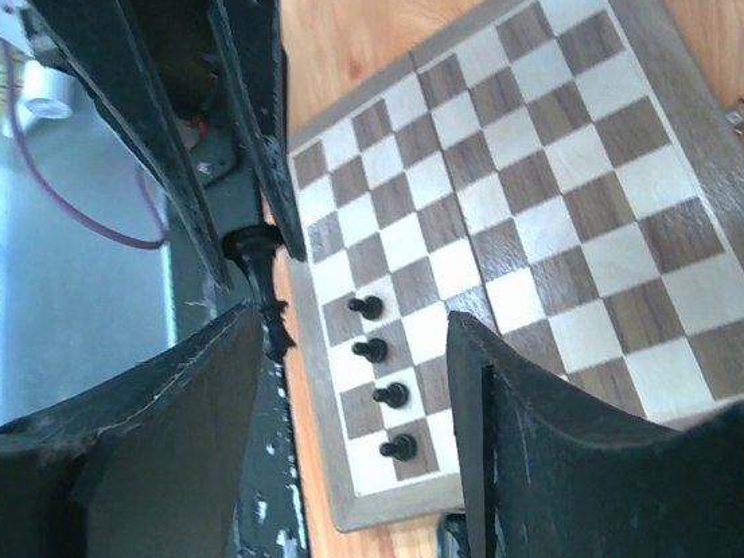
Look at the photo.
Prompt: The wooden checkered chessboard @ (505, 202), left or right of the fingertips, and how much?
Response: 8.1 cm right

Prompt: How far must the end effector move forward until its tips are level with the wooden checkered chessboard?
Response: 15.5 cm

